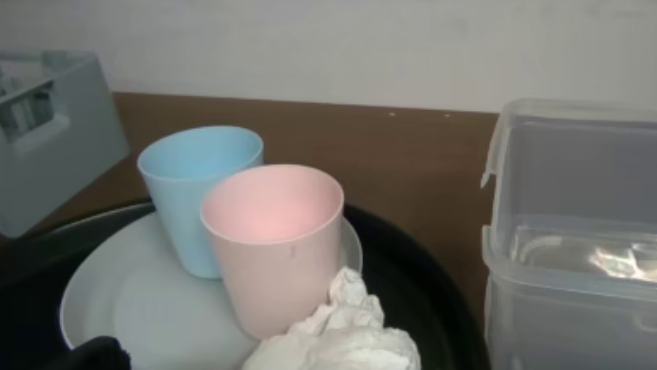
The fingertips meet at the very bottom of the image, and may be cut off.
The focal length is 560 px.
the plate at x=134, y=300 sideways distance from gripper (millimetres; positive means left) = 169
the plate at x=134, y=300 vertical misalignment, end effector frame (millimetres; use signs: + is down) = 159
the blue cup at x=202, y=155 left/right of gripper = left
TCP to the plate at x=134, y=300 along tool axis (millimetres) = 219
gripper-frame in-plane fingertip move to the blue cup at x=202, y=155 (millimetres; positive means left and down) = [133, 84]
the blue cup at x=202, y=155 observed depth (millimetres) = 388
